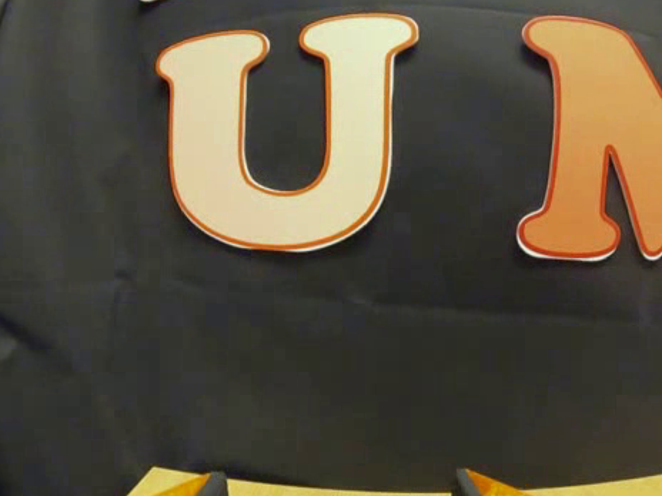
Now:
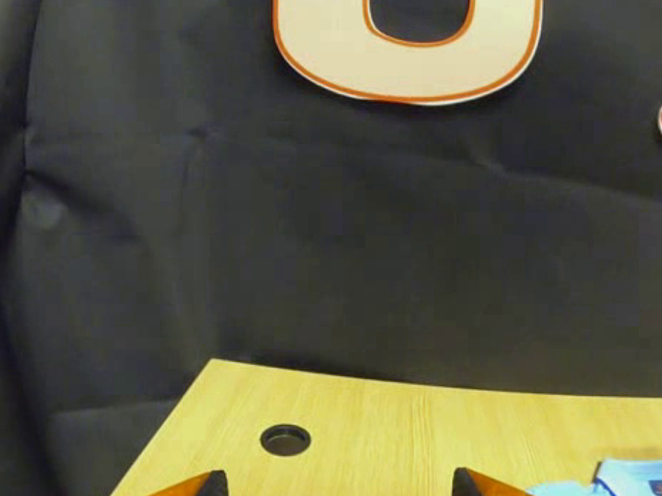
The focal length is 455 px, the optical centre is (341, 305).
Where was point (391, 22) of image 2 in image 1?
[263, 169]
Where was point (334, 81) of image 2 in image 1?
[223, 232]
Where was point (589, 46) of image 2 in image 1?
[446, 166]
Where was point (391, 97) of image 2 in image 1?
[269, 246]
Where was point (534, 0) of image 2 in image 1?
[383, 132]
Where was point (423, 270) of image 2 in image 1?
[316, 392]
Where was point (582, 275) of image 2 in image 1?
[466, 388]
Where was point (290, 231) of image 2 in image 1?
[201, 362]
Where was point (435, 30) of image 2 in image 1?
[300, 175]
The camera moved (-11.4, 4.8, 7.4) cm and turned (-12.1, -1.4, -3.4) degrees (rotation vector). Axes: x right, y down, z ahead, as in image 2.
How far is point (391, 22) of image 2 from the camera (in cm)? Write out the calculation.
Match in image 1: (263, 169)
Lens distortion: too large to triangulate
Depth by eye ≈ 37.9 cm
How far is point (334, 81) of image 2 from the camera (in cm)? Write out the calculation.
Match in image 1: (223, 232)
Lens distortion: too large to triangulate
Depth by eye ≈ 42.5 cm
